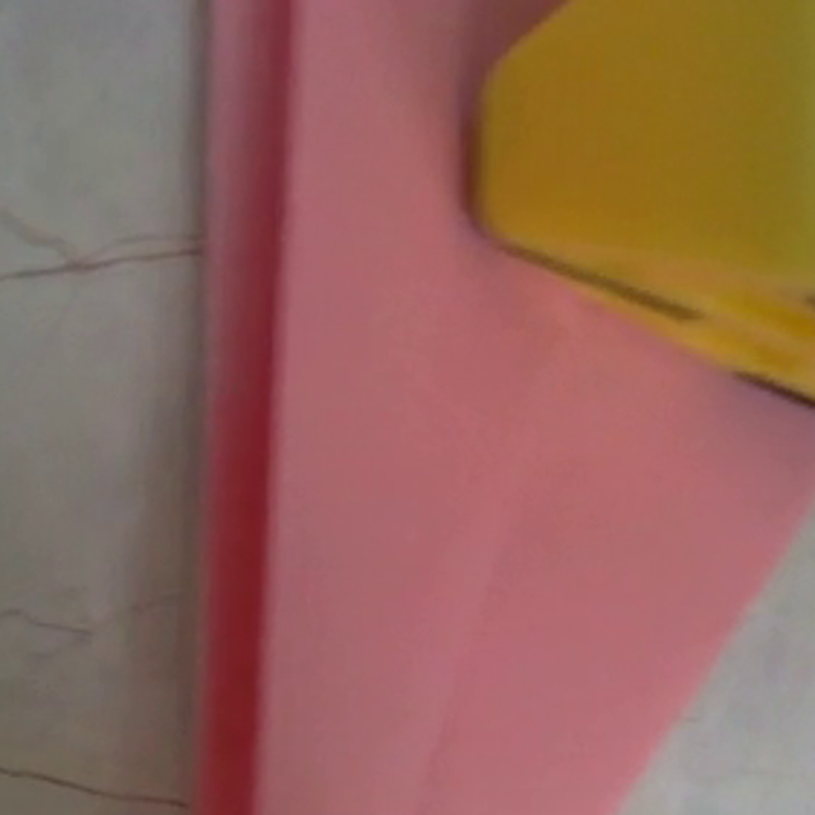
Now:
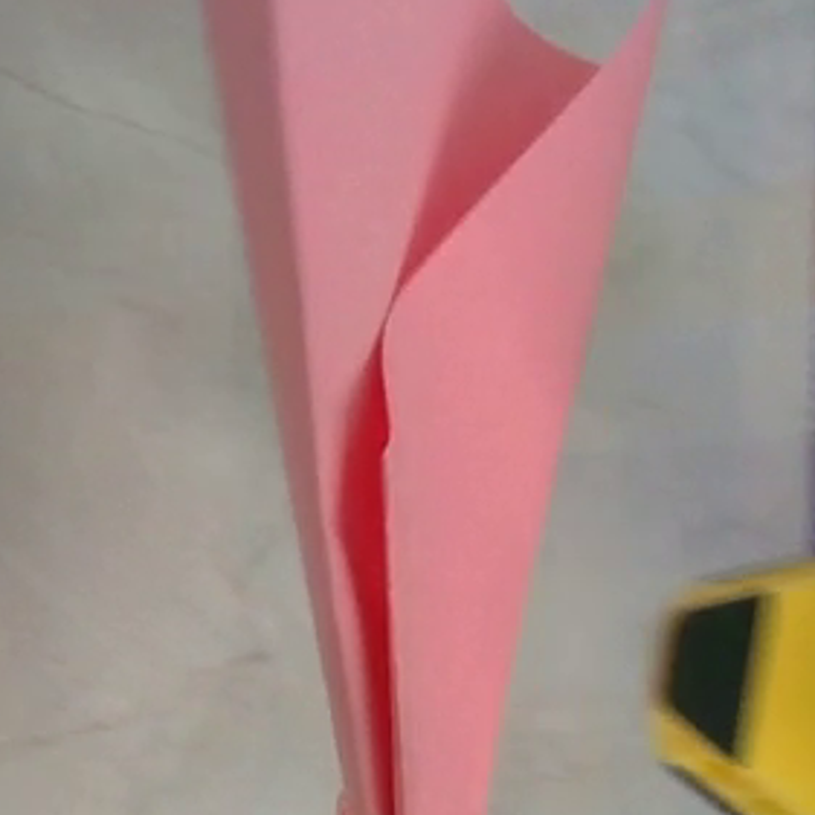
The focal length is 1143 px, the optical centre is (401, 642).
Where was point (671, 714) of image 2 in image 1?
moved
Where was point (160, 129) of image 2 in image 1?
out of view
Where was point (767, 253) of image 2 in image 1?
out of view
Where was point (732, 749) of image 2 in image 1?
moved
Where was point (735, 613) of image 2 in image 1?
moved
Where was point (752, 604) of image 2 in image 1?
moved
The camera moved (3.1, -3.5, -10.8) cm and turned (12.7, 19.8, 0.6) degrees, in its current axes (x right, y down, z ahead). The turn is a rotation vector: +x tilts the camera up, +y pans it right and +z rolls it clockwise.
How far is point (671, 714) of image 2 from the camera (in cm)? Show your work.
Match in image 1: it moved, so can't triangulate
Depth: about 17.5 cm
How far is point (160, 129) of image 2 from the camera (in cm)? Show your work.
Match in image 1: out of view, so can't triangulate
Depth: about 23.4 cm
